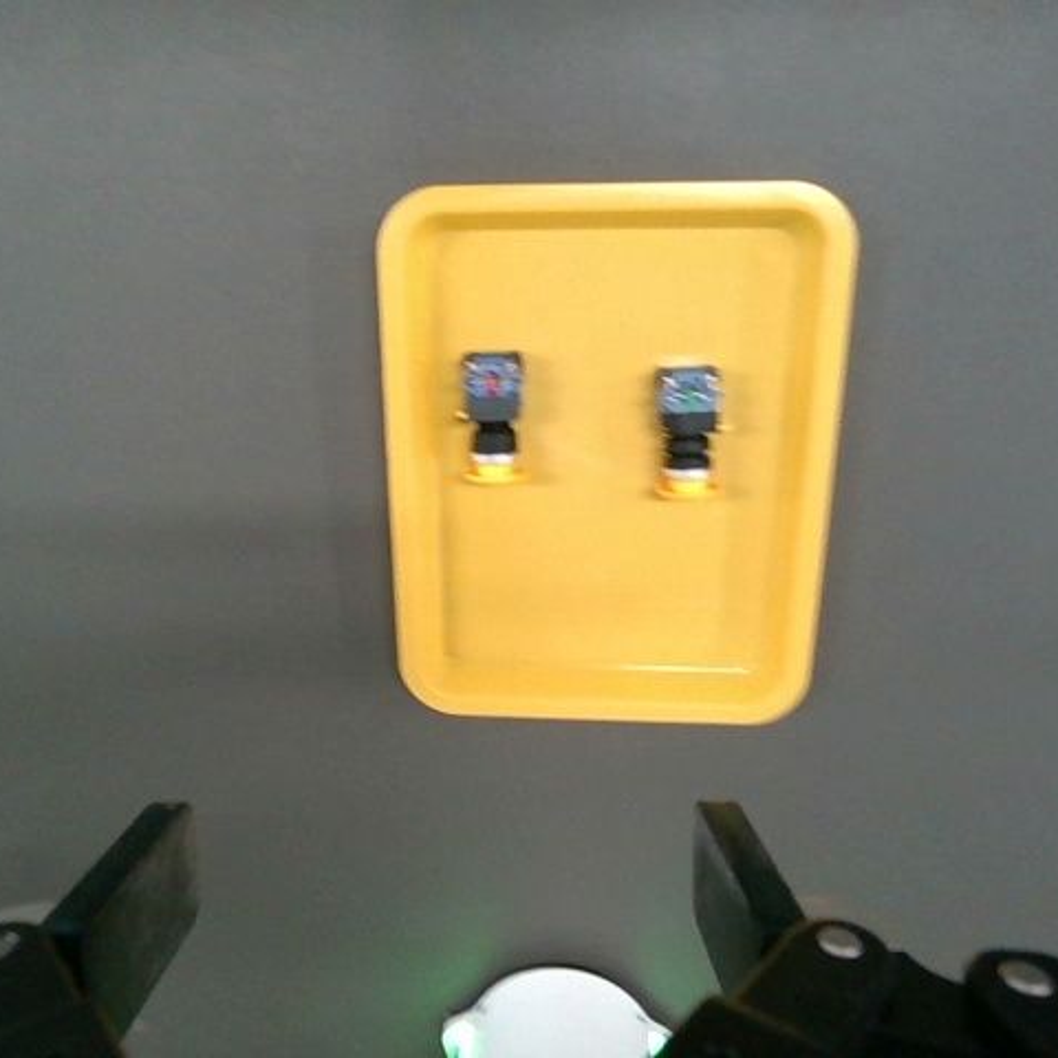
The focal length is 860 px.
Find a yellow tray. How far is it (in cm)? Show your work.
Position in the image: (563, 594)
Edges: (618, 186), (618, 719)
Size in pixels = 719 − 186 = 533 px
Physical size ≈ 33.1 cm
Depth = focal length × physical size / size in pixels = 860 × 33.1 / 533 = 53.4 cm
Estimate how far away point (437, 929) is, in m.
0.67
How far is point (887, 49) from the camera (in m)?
0.45
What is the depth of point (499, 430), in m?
0.51
